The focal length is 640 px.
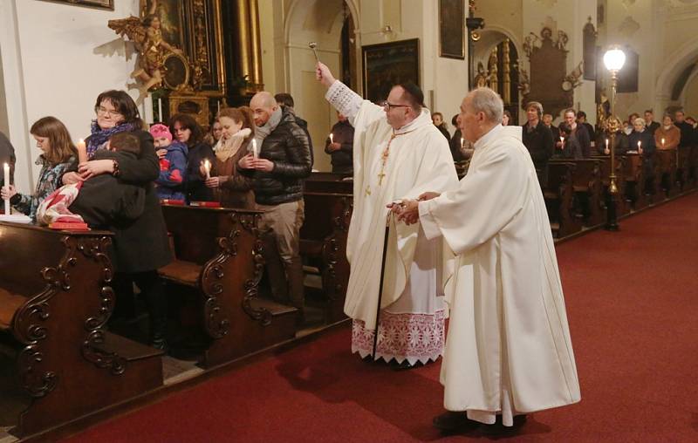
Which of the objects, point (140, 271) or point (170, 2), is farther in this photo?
point (170, 2)

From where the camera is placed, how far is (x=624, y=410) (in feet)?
11.1

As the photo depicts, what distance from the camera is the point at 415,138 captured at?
3.94m

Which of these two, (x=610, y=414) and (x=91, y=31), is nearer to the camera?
(x=610, y=414)

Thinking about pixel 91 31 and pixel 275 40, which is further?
pixel 275 40

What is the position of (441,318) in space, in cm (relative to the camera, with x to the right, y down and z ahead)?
(60, 63, 414)

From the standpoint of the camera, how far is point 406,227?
12.5 ft

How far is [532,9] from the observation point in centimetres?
1546

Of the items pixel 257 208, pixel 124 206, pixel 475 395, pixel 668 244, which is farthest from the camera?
pixel 668 244

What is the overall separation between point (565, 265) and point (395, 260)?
3713 millimetres

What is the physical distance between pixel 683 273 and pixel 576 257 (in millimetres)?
1201

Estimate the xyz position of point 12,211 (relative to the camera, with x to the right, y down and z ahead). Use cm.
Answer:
(-317, -9, 603)

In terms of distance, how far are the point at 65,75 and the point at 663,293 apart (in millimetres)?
7104

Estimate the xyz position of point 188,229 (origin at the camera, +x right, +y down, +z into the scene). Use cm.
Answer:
(-116, 6, 461)

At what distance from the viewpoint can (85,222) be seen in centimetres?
349

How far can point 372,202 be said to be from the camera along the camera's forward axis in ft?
13.1

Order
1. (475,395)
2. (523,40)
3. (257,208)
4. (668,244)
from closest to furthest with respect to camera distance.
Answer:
1. (475,395)
2. (257,208)
3. (668,244)
4. (523,40)

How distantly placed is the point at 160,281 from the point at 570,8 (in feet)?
44.1

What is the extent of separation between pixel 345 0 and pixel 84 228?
9.92 m

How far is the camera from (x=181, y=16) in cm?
1180

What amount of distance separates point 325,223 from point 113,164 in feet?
7.31

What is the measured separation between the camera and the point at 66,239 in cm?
328

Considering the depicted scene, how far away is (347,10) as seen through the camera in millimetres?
13273
